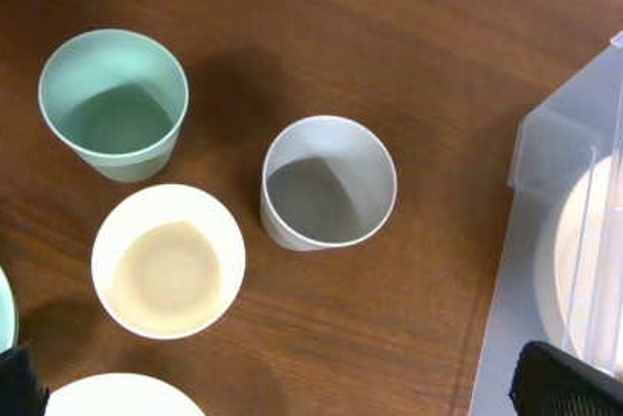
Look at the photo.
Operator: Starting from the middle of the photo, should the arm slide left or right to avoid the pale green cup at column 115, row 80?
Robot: Right.
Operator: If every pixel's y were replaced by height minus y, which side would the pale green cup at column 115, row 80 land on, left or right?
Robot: Left.
